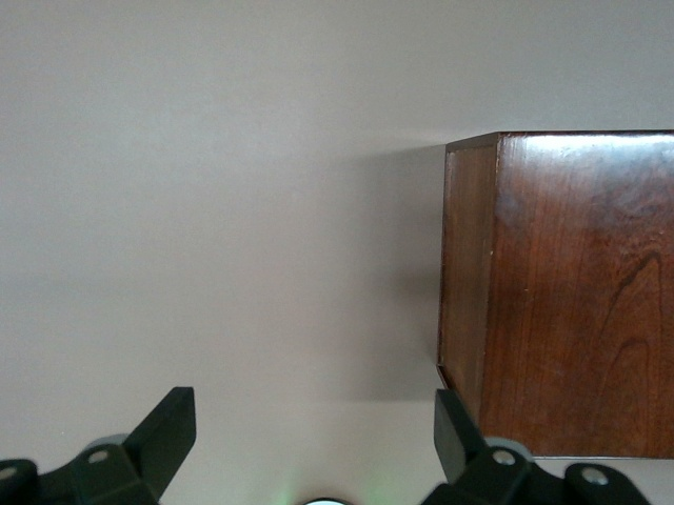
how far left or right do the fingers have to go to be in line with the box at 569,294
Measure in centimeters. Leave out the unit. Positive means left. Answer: -23.9
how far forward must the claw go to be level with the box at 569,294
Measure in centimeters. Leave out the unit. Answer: 24.3
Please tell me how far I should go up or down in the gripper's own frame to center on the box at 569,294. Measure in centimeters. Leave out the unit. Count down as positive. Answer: -0.4
